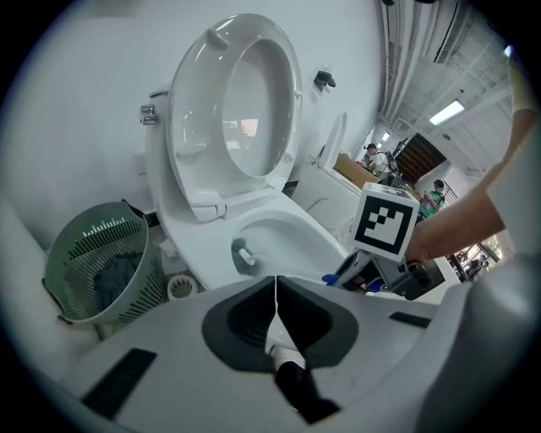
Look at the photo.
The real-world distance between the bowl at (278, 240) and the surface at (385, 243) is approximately 37.9 cm.
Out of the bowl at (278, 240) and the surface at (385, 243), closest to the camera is the surface at (385, 243).
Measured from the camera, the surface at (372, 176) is 128.8 cm away.
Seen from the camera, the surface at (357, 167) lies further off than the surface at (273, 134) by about 103.2 cm.
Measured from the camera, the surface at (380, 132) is 329.3 cm away.
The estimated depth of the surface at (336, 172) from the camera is 122.4 cm.
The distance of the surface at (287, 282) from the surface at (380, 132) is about 585.3 cm.
